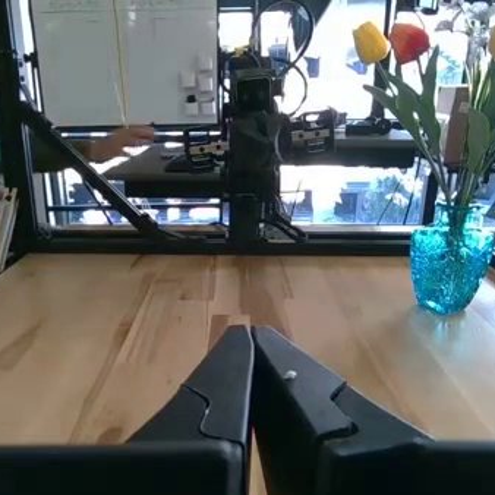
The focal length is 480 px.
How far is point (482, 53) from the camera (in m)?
0.437
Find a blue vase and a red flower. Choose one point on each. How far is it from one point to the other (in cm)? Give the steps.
Blue vase: pixel (453, 243), depth ~ 52.7 cm
Red flower: pixel (410, 41), depth ~ 48.5 cm
Difference in the image plane ~ 21.6 cm
Depth difference = 52.7 - 48.5 = 4.2 cm
Distance = sqrt(difference in the image plane**2 + depth difference**2) = sqrt(21.6**2 + 4.2**2) = 22.0 cm
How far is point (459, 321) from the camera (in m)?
0.540
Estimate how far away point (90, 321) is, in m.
0.546
